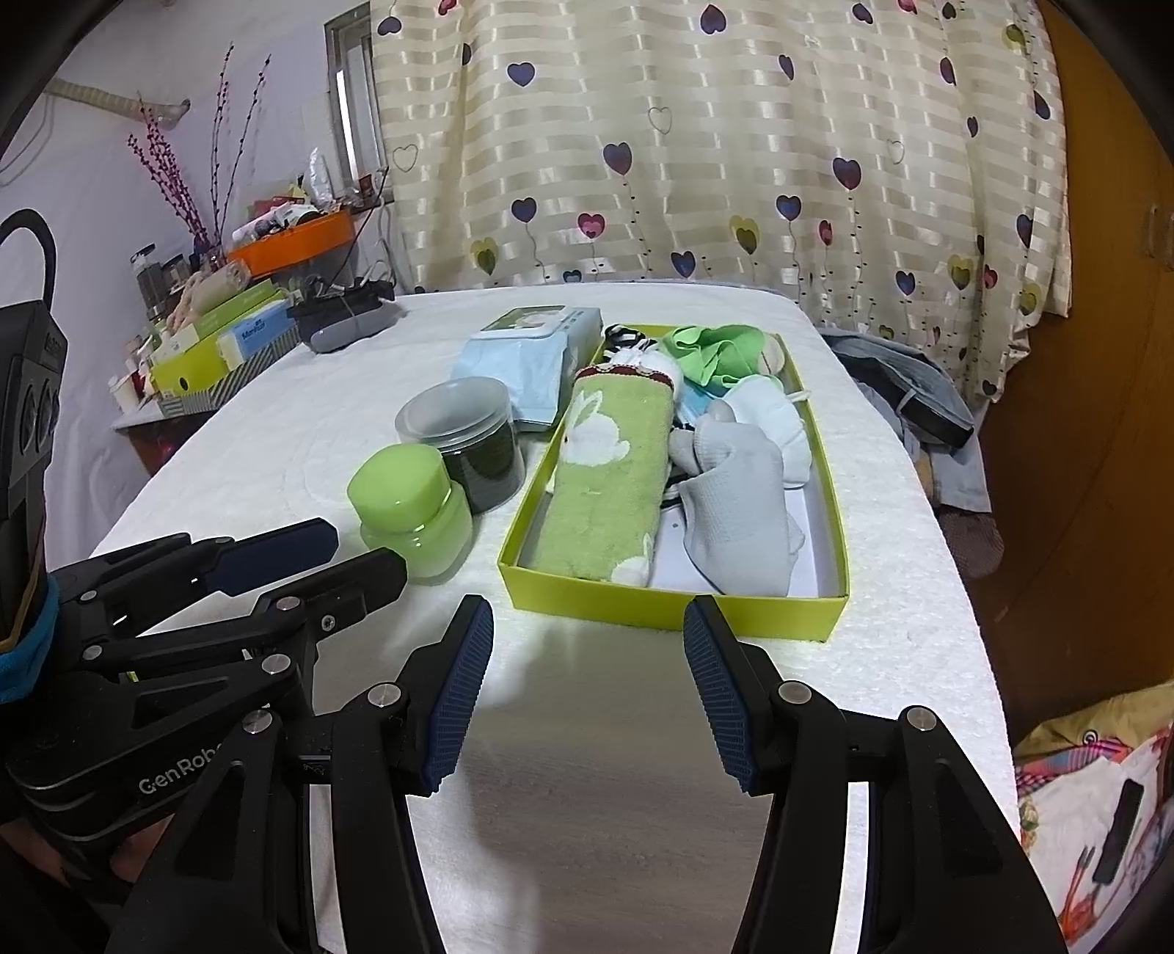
The answer for where the green rabbit towel near (601, 521) is vertically in the image relative to the green cloth near (715, 359) is down.
The horizontal direction the green rabbit towel near (601, 521) must move in the image to reach the green-lidded jar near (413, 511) is left.
To reach the green-lidded jar, the green cloth near (715, 359) would have to move horizontally in the image, toward the left.
Looking at the image, the green cloth near (715, 359) is positioned relative to the green-lidded jar in this vertical direction: up.
Since the lime-green box near (792, 617) won't move, the green rabbit towel near (601, 521) must go to the right in the image to meet it.
